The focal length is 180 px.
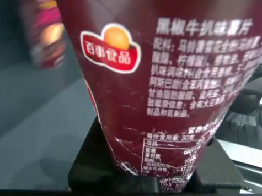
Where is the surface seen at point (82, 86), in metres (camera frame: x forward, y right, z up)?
(0.414, -0.109, 0.026)

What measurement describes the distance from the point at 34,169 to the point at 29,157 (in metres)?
0.023

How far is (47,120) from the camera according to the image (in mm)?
328

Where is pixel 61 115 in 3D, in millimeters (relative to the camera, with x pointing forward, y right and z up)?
(343, -131, -33)

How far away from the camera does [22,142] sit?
0.289m

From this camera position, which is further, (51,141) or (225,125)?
(225,125)

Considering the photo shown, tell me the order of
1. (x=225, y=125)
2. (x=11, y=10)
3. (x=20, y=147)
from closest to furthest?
1. (x=20, y=147)
2. (x=11, y=10)
3. (x=225, y=125)

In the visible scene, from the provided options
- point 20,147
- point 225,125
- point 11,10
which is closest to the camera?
point 20,147

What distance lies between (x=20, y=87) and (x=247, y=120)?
575 mm

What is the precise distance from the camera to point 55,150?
0.290 m

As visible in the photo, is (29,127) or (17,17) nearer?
(29,127)

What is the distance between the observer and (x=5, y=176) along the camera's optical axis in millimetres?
248

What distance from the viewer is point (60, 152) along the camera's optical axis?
28.9 centimetres

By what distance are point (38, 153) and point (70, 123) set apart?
2.90 inches

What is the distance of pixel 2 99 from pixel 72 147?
0.173m

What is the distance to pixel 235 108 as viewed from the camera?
0.507 meters

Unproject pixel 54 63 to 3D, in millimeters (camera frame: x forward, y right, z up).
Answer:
(436, -183, 83)

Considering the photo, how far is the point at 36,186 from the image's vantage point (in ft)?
0.807

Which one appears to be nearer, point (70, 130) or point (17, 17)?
point (70, 130)

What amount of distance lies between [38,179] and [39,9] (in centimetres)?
29.7

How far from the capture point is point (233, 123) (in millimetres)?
494

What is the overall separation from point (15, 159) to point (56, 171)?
6.4cm

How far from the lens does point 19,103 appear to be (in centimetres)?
34.5
